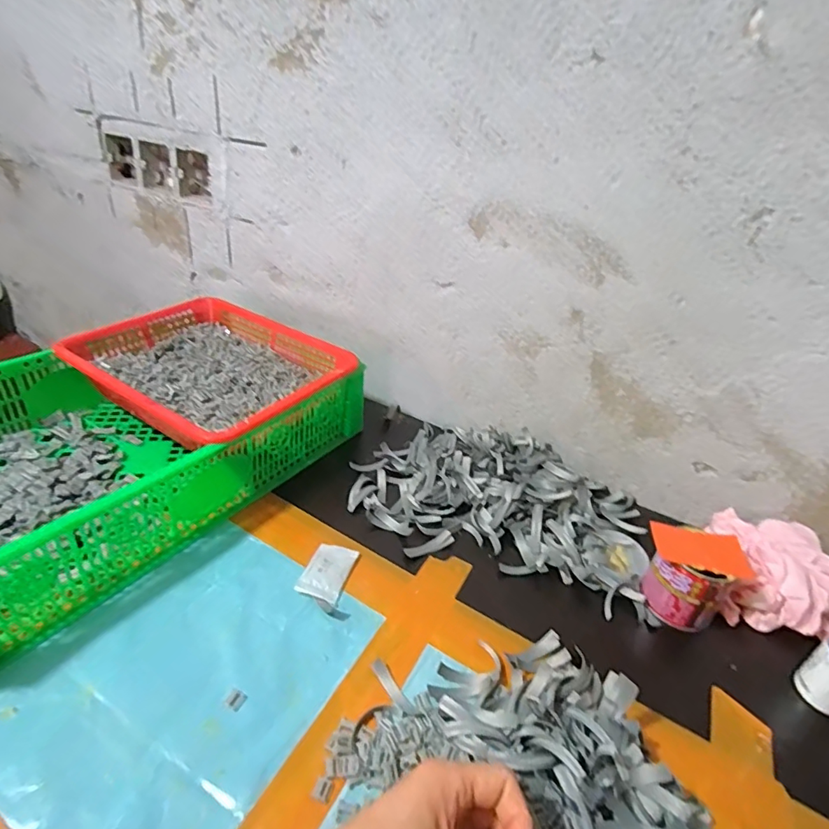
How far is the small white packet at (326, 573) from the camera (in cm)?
47.0
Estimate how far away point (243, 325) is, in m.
0.584
